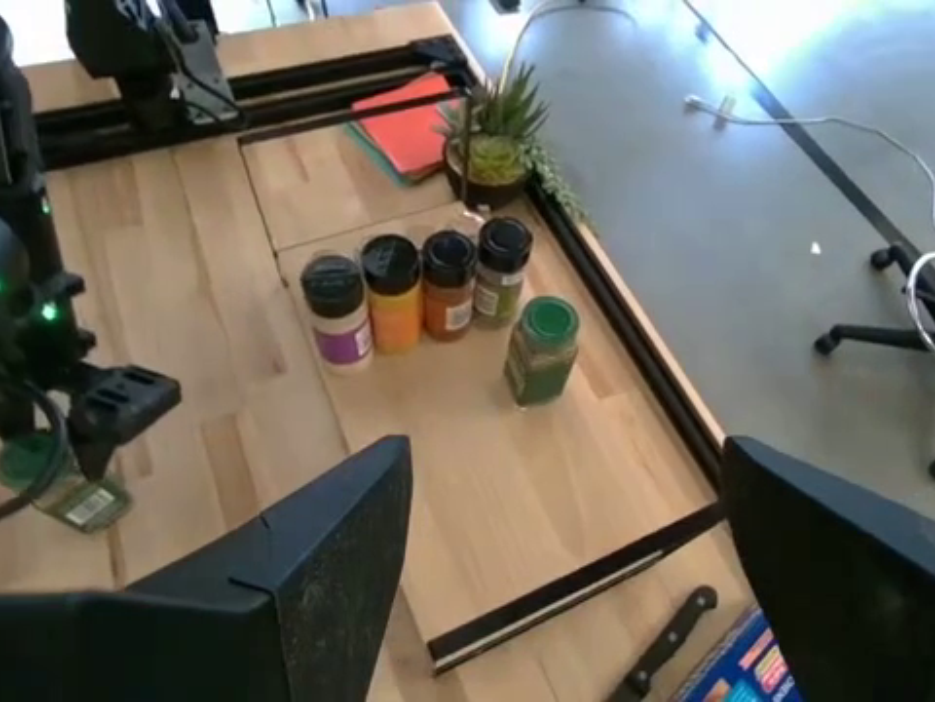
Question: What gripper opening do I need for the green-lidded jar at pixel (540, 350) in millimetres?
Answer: 52 millimetres

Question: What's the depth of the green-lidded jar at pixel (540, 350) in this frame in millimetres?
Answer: 474 millimetres

